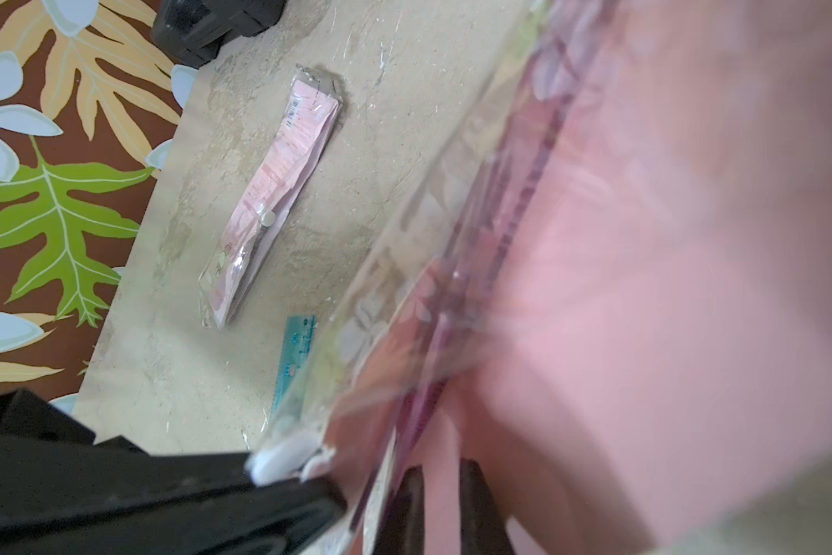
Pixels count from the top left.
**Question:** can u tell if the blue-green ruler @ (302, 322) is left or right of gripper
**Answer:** left

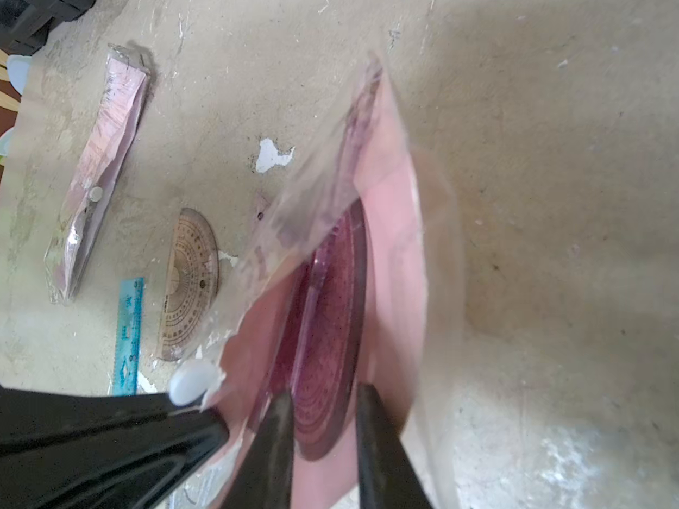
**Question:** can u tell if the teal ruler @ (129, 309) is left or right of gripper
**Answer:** left

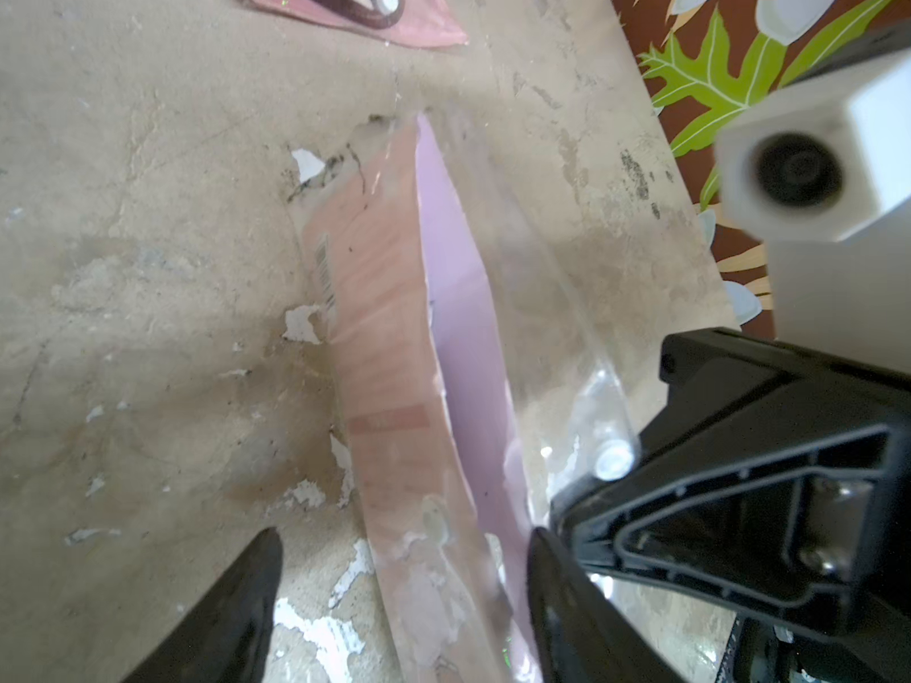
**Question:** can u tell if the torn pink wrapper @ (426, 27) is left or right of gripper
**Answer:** right

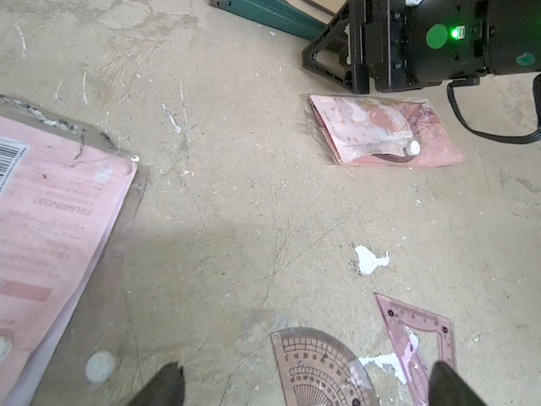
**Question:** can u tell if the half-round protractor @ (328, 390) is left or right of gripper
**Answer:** right

